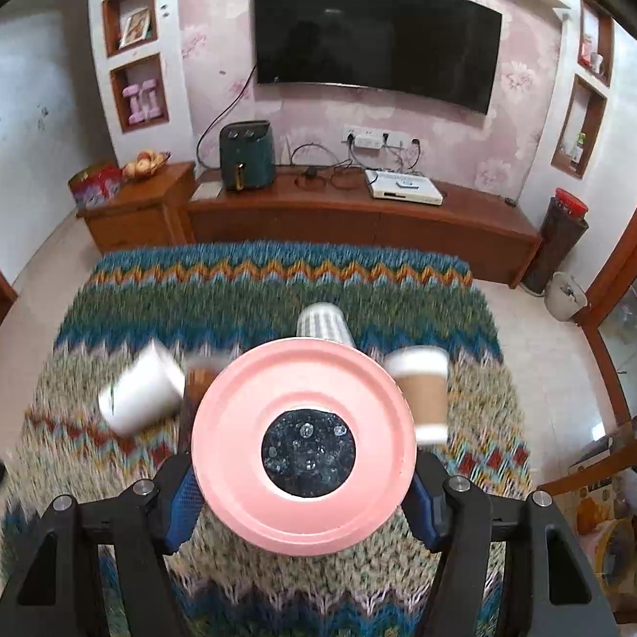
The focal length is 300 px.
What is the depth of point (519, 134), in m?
0.972
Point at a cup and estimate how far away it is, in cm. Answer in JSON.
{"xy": [323, 321], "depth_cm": 30.0}
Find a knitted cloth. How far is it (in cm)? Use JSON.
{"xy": [236, 297], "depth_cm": 39.5}
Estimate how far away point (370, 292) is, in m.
0.401
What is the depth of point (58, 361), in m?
0.337
